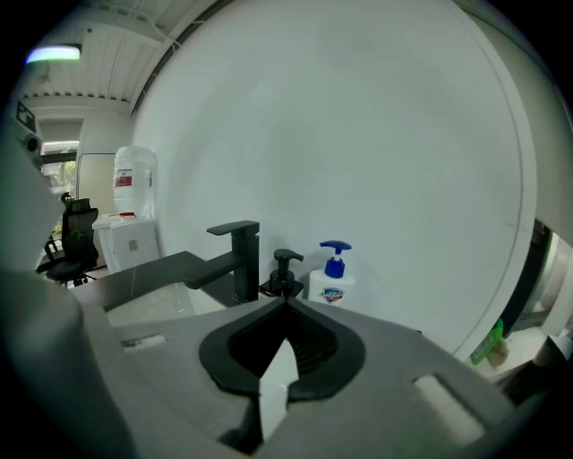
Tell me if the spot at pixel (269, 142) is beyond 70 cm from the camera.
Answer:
no
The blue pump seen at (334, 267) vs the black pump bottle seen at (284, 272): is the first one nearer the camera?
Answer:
yes
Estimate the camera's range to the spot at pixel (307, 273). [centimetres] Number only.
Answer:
29.4
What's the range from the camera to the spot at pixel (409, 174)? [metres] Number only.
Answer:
0.183
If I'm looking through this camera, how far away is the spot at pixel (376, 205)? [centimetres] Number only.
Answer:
21.7
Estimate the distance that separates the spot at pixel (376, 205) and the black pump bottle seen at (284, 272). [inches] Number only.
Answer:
8.1
